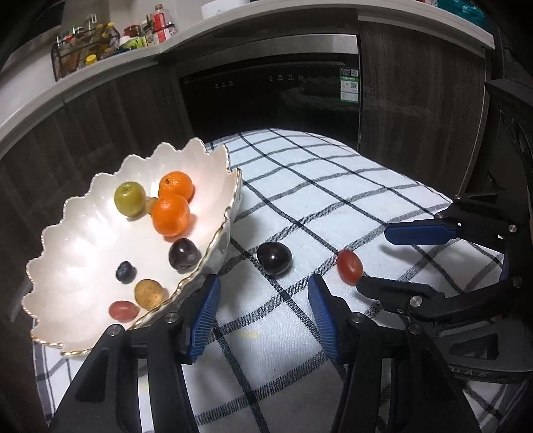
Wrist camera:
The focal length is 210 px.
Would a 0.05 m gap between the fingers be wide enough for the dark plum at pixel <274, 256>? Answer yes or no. Yes.
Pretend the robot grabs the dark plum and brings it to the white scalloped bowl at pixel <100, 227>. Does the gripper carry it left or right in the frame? left
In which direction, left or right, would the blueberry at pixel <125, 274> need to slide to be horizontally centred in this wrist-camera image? right
